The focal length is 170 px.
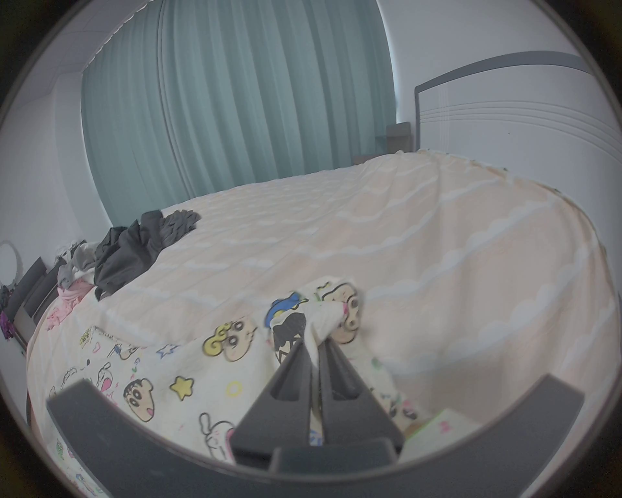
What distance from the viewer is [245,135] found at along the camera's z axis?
1.036 meters

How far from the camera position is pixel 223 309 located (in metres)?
0.177

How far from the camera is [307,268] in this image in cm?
21.3

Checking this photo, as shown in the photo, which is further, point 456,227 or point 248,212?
point 248,212

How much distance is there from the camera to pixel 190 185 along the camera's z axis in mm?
1216

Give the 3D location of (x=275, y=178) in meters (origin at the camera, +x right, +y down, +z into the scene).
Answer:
(-0.271, -0.544, 1.228)

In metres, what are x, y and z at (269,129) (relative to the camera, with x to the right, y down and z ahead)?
(-0.296, -0.853, 1.024)

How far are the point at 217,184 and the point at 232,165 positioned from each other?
0.226 metres

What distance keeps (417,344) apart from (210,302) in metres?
0.229

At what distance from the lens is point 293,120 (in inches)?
38.89

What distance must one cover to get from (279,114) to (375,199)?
1.131 meters

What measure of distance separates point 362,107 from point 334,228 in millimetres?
1261

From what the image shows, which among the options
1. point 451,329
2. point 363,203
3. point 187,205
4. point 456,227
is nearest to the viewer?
point 451,329

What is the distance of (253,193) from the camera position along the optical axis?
720 millimetres

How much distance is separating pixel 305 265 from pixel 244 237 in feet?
0.607

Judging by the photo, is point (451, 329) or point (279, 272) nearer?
point (451, 329)

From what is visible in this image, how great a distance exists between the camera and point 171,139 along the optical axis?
0.965m

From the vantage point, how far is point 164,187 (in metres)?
1.203

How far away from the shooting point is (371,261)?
0.660 feet

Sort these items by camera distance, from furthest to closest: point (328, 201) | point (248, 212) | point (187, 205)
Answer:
point (187, 205), point (248, 212), point (328, 201)

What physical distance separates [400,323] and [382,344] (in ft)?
0.087

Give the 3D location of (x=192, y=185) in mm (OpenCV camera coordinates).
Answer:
(-1027, -553, 1214)

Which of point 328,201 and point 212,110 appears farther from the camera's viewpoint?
point 212,110
